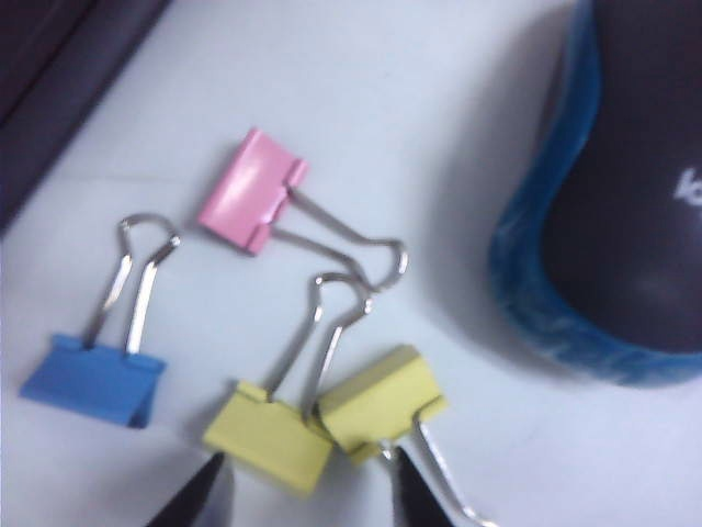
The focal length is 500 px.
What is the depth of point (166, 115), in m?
0.127
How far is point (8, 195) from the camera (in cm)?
11.3
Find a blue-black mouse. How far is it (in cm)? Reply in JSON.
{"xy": [596, 249], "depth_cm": 9.1}
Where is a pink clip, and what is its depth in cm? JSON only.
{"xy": [249, 198], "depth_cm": 11.6}
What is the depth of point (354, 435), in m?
0.110
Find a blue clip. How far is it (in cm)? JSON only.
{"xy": [86, 378], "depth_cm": 11.1}
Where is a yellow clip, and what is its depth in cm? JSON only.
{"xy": [374, 406], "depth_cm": 11.0}
